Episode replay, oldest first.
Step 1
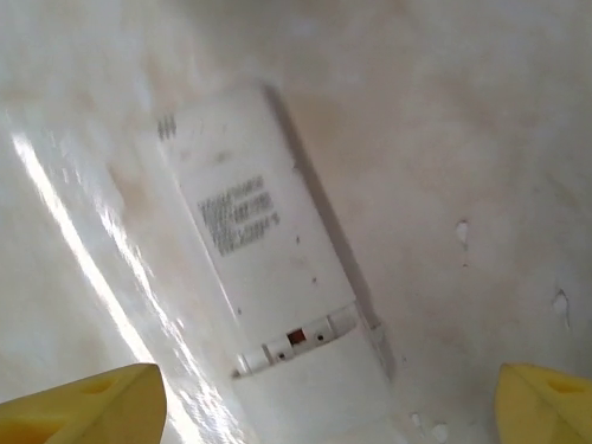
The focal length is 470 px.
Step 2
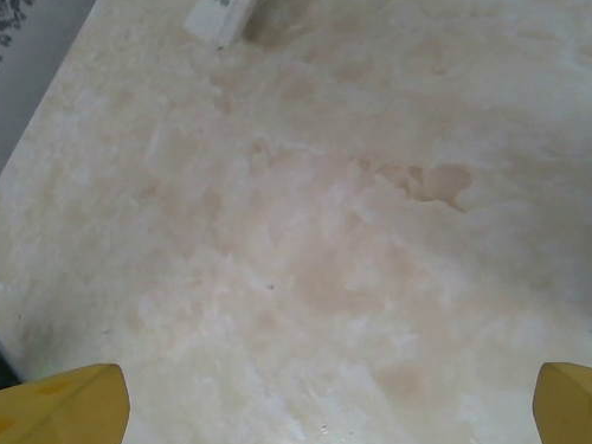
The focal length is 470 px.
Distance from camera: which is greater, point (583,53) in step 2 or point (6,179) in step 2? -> Point (6,179) in step 2, by depth.
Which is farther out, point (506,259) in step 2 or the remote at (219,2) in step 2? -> The remote at (219,2) in step 2 is farther.
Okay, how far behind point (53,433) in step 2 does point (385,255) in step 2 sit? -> That's about 20.0 cm.
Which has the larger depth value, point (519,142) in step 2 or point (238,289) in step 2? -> Point (238,289) in step 2 is deeper.
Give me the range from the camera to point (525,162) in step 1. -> It's 19.0 cm away.
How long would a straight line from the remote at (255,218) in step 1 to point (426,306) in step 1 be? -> Somewhere around 7.9 cm.
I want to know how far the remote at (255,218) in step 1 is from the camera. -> Roughly 17.3 cm.
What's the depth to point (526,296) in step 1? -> The camera is 18.8 cm from point (526,296) in step 1.
